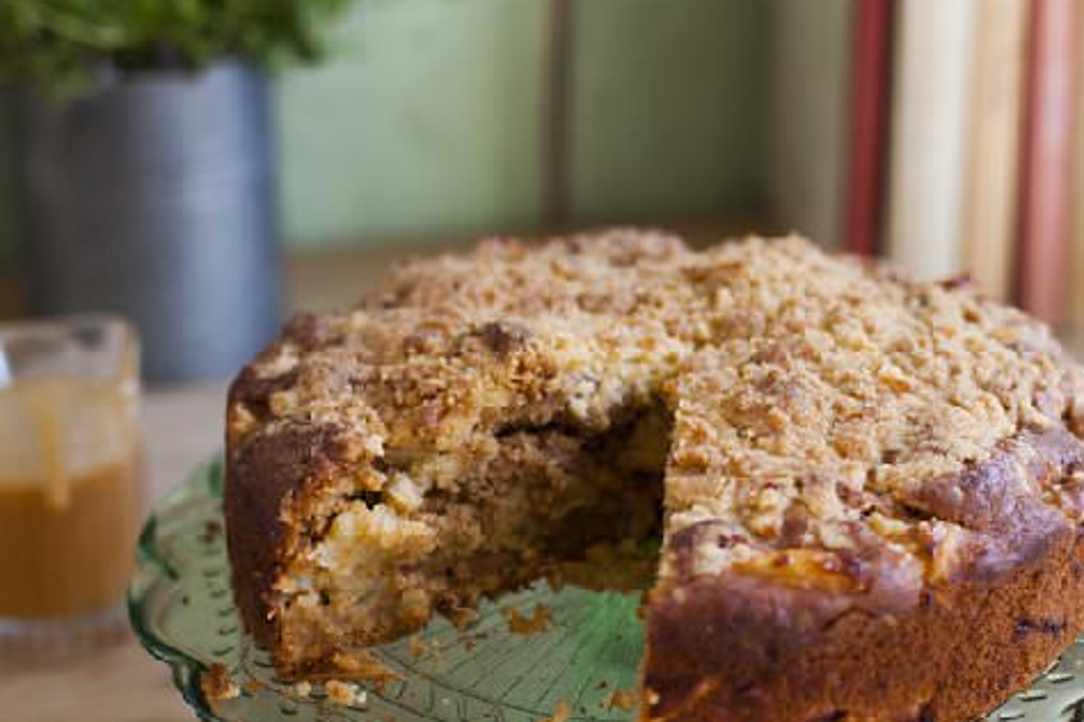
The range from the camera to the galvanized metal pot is 105.7cm.
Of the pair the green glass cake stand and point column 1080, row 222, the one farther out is point column 1080, row 222.
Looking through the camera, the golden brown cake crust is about 73.0cm away.
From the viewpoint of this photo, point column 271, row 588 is 74.0cm away.
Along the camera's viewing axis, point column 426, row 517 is 77.8cm out.
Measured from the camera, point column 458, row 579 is 80.4cm away.
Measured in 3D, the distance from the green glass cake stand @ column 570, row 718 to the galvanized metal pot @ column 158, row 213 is 40.8cm.
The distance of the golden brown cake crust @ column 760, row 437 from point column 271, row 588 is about 13.4cm.
